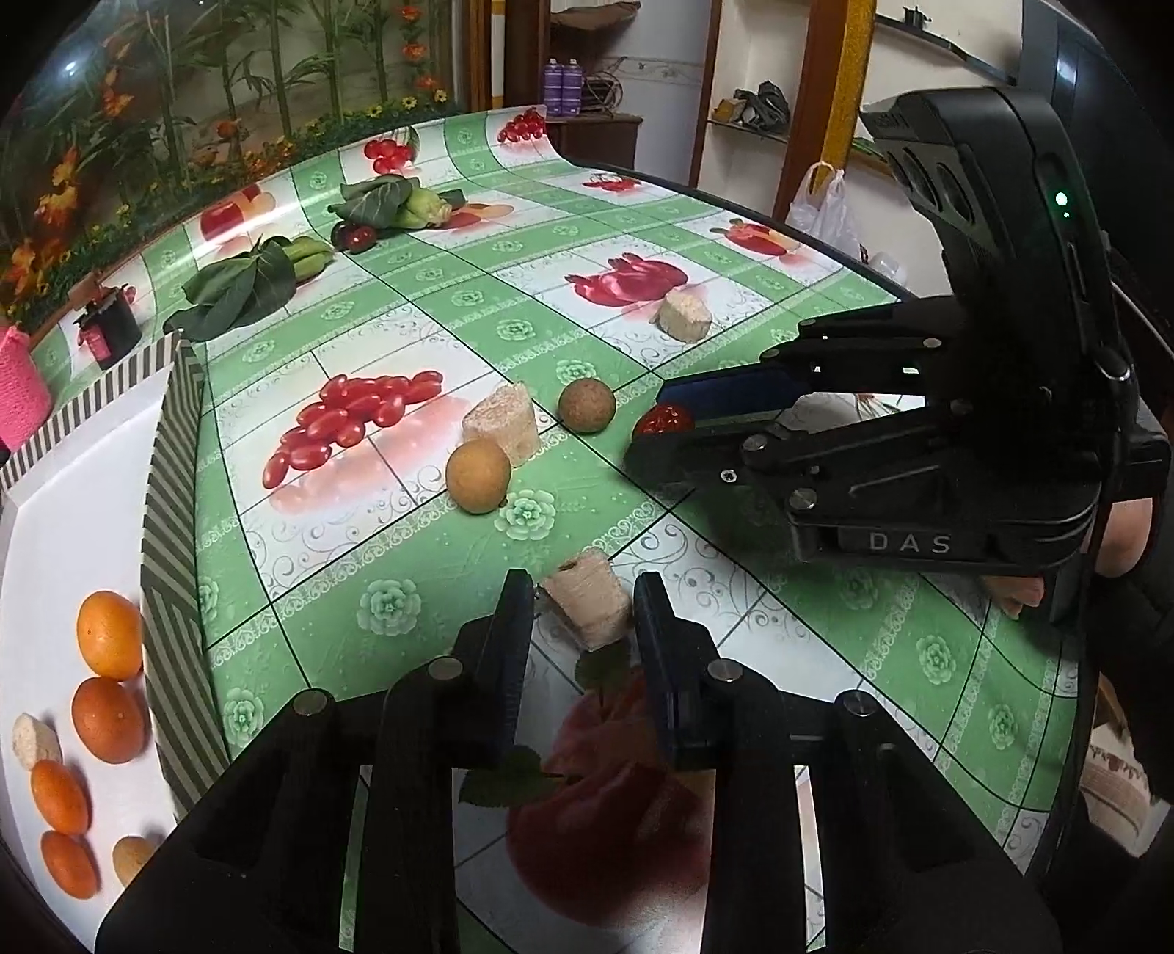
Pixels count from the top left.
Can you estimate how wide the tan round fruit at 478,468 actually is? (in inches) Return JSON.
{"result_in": 0.8}
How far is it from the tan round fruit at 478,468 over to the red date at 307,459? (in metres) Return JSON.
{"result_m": 0.081}
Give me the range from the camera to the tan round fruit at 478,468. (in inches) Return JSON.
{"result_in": 5.5}
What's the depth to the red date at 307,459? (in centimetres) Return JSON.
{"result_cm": 15.9}
